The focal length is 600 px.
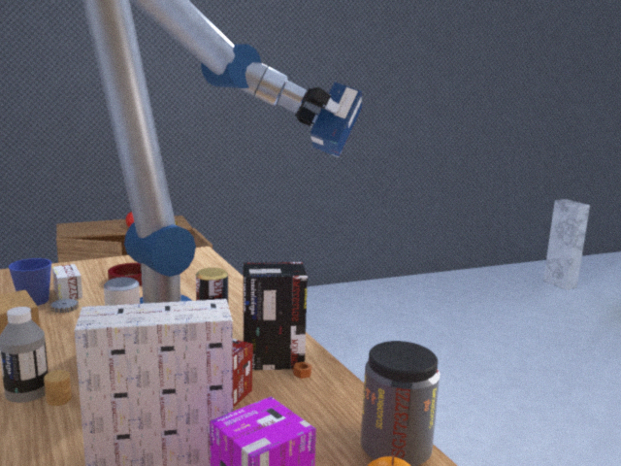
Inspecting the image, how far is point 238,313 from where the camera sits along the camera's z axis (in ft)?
3.771

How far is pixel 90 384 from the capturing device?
2.050ft

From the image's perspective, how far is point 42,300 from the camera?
3.774 ft

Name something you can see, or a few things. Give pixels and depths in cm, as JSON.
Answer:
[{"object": "bottle", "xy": [22, 357], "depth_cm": 80.3}, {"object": "nut", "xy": [302, 370], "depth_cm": 91.5}]

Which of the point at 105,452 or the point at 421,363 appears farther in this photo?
the point at 421,363

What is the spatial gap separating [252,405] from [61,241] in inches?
76.84

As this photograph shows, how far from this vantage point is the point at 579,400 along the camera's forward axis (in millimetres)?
2632

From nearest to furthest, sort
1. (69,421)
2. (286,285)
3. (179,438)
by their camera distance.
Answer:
(179,438)
(69,421)
(286,285)

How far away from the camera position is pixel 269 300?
0.907 metres

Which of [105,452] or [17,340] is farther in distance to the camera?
[17,340]

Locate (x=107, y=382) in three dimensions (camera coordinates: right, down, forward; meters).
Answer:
(-0.217, 0.160, 0.628)

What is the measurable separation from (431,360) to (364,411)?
0.104 meters

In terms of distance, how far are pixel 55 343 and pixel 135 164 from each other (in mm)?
335

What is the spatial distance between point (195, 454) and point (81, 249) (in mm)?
1829

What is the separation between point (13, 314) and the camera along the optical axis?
0.803 metres

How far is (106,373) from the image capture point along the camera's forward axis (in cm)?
62.5

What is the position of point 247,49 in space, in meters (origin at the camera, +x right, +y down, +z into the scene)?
(-0.130, -0.377, 1.230)

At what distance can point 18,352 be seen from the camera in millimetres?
800
